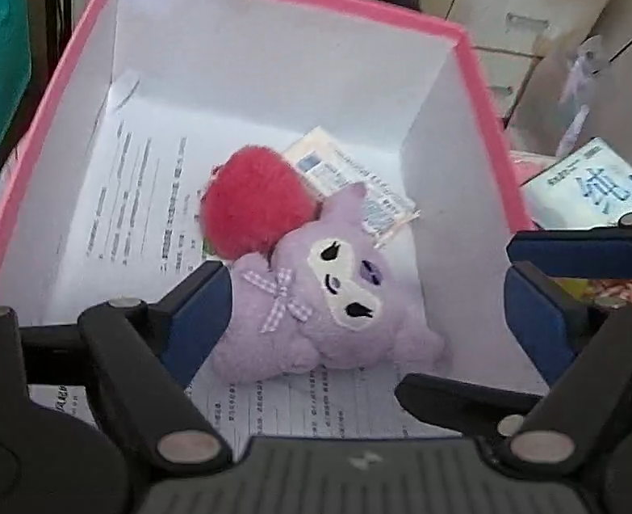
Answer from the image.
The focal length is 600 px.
Find the distance between pixel (x=59, y=94) and the camera. Tell me briefly.
Answer:
Depth: 8.9 in.
Find the distance between pixel (x=340, y=31) and the camera. Tell me briefly.
Answer:
Depth: 12.6 in.
Find the distance between pixel (x=462, y=379) and the camera. Tell me briefly.
Answer:
Depth: 11.1 in.
